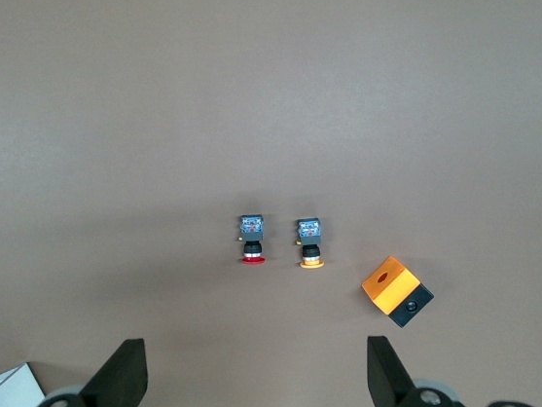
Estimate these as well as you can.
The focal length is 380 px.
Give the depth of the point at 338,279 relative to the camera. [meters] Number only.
0.632

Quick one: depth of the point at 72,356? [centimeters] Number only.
64.9

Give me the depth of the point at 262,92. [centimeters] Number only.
58.9

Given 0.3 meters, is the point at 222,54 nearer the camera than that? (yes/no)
no

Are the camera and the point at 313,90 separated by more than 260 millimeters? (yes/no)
yes

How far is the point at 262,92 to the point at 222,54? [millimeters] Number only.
84

